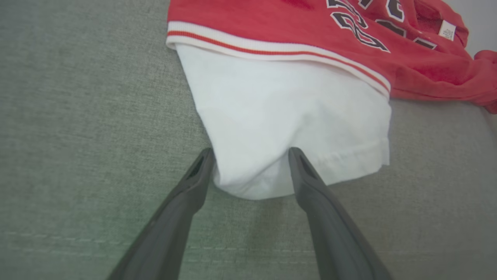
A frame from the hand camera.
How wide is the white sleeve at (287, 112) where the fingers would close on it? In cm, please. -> 9.5
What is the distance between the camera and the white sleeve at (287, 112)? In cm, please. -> 12.0
